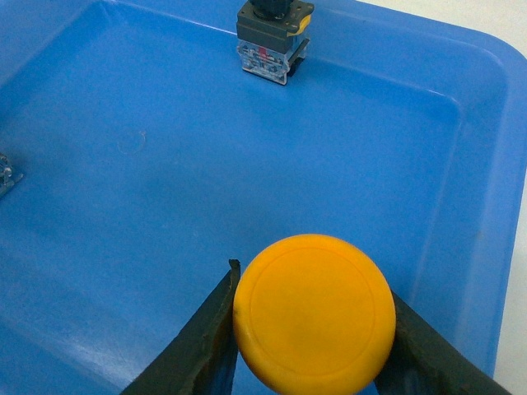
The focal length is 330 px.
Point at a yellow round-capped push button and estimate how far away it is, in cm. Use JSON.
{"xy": [315, 309], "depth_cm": 7.6}
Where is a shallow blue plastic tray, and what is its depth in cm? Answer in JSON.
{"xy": [169, 162], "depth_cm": 18.5}
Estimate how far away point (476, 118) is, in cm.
17.3
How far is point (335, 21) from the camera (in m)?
0.192
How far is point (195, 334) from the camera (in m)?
0.071
